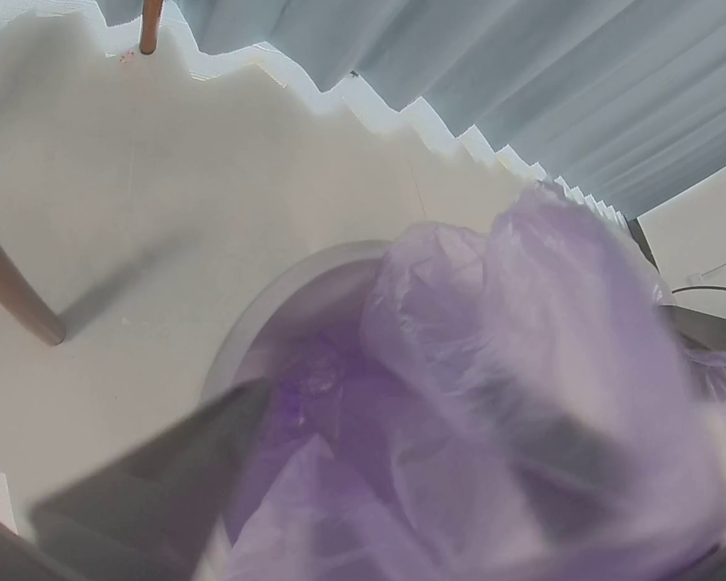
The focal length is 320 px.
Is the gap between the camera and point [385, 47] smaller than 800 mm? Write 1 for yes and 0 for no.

1

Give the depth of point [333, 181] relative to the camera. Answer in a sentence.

From the viewpoint of this photo, point [333, 181] is 499 mm away.

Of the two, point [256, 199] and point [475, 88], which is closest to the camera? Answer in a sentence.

Between point [256, 199] and point [475, 88], the one that comes first in depth is point [256, 199].

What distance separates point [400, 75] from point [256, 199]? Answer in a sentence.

The distance of point [400, 75] from point [256, 199] is about 363 mm.

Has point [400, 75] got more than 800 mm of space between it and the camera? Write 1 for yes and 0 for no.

0

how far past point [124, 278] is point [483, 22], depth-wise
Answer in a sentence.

Along the optical axis, point [483, 22] lies beyond point [124, 278] by 88 mm.

